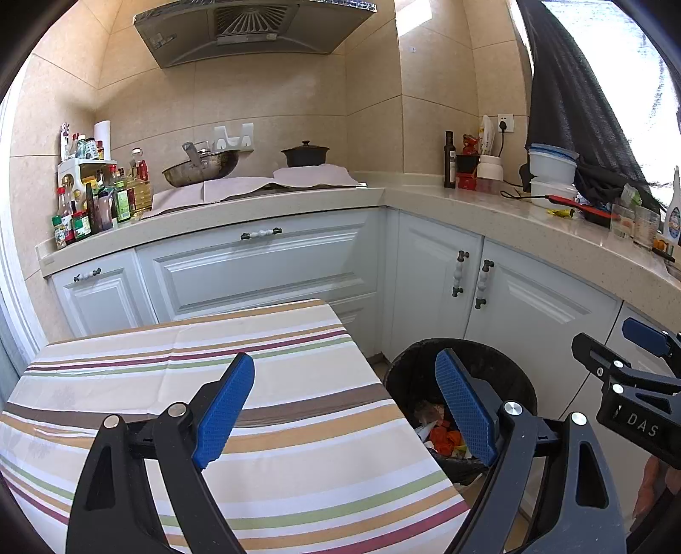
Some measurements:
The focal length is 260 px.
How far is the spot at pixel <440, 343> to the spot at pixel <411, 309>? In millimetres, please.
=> 366 mm.
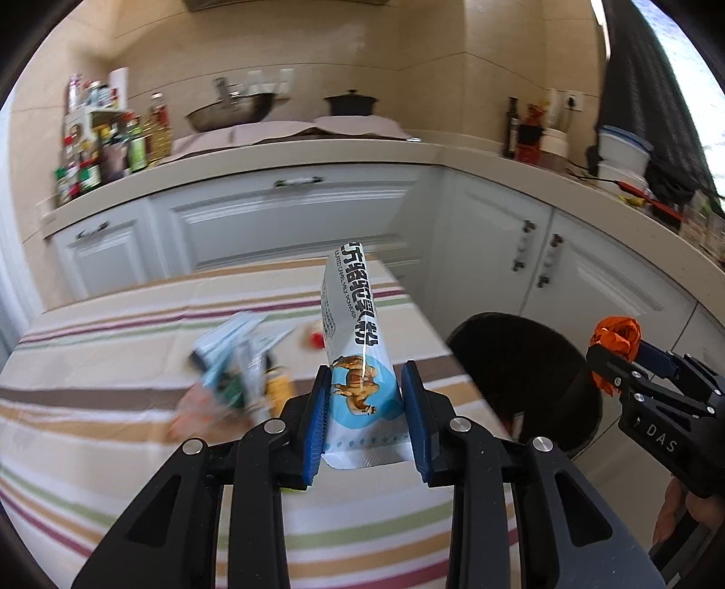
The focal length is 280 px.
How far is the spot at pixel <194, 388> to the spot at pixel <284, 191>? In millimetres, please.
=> 570 mm.
